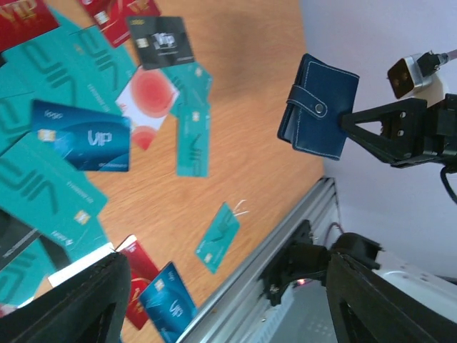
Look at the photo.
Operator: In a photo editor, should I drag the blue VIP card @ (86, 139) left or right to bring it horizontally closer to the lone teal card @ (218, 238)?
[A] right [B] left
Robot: [A] right
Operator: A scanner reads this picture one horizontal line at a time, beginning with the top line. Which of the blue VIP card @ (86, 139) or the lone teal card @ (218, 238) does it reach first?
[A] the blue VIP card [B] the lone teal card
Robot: [A] the blue VIP card
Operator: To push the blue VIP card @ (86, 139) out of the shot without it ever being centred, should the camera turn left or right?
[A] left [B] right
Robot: [B] right
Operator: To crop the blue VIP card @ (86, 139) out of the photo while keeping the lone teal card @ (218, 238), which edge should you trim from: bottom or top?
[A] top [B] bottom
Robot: [A] top
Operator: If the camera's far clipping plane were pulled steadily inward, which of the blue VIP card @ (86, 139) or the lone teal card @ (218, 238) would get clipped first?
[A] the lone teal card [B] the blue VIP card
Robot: [A] the lone teal card
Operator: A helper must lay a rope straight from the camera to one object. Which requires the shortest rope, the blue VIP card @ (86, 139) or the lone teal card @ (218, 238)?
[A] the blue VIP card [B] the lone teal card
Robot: [A] the blue VIP card
